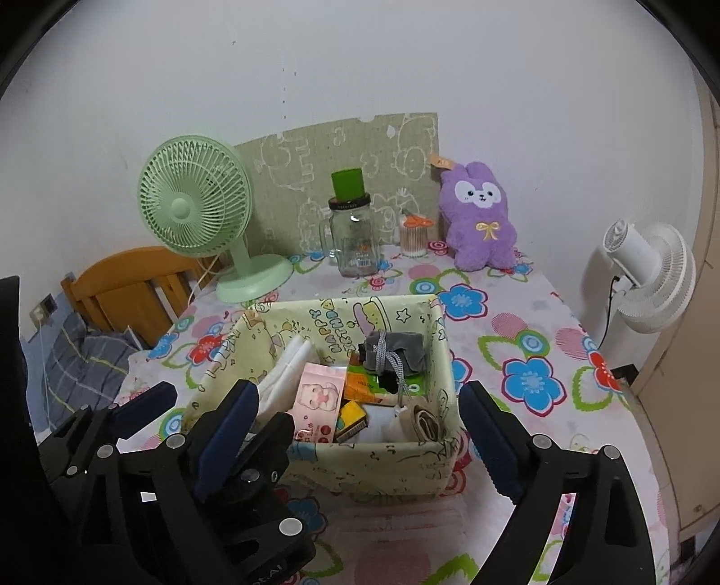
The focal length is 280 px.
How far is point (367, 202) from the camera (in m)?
0.43
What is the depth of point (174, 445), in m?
0.06
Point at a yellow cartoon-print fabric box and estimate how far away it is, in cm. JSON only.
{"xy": [373, 472], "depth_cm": 15.6}
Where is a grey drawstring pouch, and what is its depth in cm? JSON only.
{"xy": [398, 348], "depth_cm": 22.6}
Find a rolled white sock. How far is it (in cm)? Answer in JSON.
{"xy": [404, 421], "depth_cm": 15.7}
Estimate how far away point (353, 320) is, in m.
0.27
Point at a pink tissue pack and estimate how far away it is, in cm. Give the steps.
Location: (315, 407)
Opposite edges: (295, 400), (340, 408)
Size in the image = sqrt((340 - 295)^2 + (408 - 400)^2) = 46 px
Actual size ≈ 3.9 cm
Distance from the camera = focal length * actual size / size in the image = 280 * 3.9 / 46 = 23.7 cm
